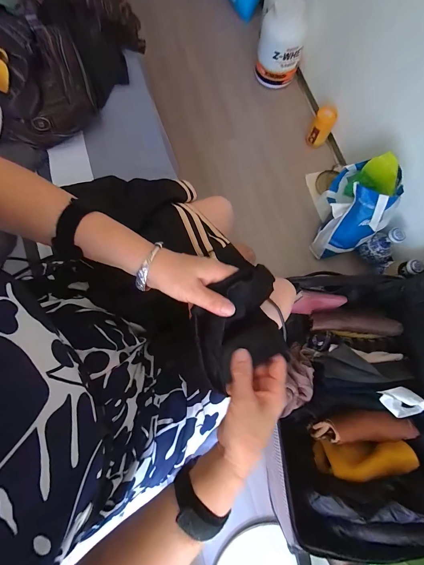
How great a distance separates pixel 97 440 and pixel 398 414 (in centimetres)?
79.9

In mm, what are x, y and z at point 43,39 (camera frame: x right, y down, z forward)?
(-350, -503, 541)

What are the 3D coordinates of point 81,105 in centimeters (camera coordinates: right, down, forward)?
(-26.7, -36.0, 53.3)

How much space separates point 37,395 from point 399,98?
207.4 cm

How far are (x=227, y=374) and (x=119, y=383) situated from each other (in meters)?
0.138

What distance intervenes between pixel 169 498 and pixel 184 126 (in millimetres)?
1589

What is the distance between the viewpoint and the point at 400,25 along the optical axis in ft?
4.321

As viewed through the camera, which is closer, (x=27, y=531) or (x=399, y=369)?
(x=27, y=531)

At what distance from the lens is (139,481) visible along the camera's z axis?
0.353 meters

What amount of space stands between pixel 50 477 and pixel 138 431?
18.8 centimetres

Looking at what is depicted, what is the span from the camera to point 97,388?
311mm

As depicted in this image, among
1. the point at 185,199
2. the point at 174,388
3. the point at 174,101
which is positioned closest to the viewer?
the point at 174,388

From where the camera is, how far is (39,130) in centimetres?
55.2

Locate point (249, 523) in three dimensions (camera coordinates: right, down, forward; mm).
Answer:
(116, 756, 818)

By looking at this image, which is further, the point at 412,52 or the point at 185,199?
the point at 412,52

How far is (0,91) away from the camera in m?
0.525

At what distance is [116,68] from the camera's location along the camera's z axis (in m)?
0.730

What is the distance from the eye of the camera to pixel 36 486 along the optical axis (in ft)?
0.534

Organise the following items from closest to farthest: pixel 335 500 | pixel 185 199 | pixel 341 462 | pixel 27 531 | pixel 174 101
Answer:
1. pixel 27 531
2. pixel 185 199
3. pixel 335 500
4. pixel 341 462
5. pixel 174 101

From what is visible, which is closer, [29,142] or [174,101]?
[29,142]

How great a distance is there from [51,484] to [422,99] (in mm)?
2145

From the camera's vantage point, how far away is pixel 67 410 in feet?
0.663

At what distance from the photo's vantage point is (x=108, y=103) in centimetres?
56.2
